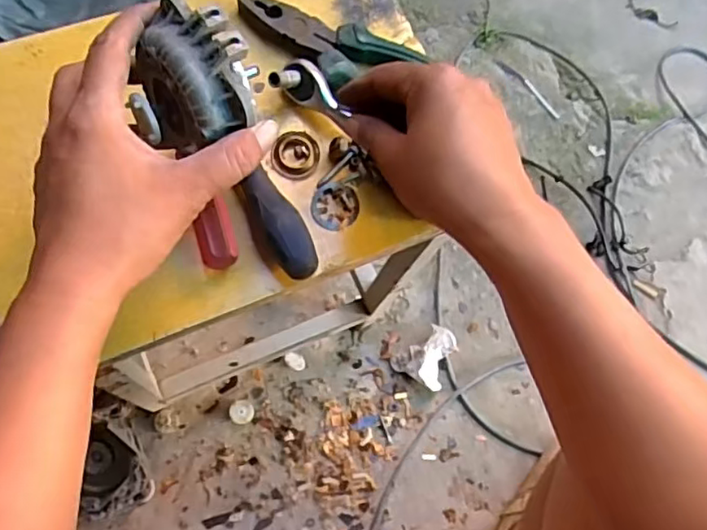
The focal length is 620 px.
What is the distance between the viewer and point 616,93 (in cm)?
102.7

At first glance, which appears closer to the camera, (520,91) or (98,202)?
(98,202)

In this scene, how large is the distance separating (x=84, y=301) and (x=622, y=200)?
2.772ft

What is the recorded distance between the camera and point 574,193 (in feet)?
3.005

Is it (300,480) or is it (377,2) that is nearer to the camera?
(377,2)

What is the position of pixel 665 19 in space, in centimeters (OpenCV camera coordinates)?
(54.5, -43.0, 110.4)

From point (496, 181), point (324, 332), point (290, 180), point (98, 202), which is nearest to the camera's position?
point (98, 202)

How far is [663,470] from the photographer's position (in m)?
0.284

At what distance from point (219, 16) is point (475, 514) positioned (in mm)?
680

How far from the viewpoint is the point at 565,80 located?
1029 millimetres

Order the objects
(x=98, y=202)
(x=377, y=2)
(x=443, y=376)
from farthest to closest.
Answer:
(x=443, y=376)
(x=377, y=2)
(x=98, y=202)

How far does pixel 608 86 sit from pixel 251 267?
85.1 cm

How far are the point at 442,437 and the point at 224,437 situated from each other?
279mm

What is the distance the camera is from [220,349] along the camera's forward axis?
0.809 meters

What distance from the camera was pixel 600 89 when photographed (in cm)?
102.4

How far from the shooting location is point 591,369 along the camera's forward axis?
0.294 meters

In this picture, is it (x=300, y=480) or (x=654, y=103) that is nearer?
(x=300, y=480)

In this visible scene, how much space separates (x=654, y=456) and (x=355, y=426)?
0.537 meters

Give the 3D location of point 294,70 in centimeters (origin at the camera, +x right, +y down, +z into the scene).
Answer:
(-4.0, -13.2, 41.8)

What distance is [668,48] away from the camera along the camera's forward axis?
3.545 feet

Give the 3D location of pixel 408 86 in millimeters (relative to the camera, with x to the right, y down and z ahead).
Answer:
(30, -97, 336)

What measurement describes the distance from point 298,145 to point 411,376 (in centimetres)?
47.8

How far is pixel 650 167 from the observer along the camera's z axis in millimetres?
951
